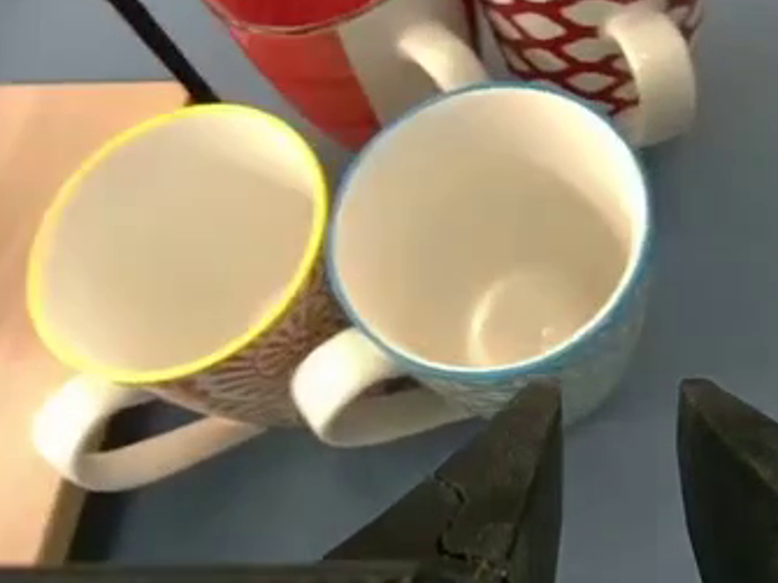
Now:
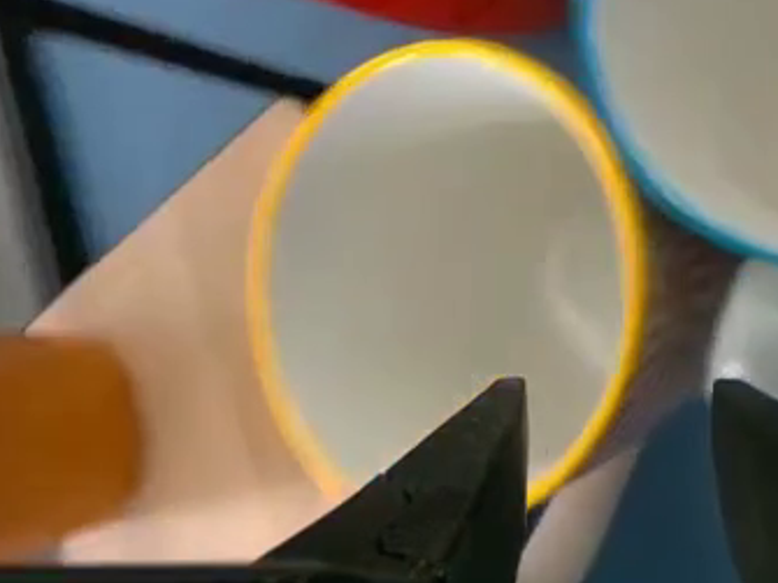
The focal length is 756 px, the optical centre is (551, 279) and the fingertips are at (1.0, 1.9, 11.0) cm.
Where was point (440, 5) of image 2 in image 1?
[314, 106]
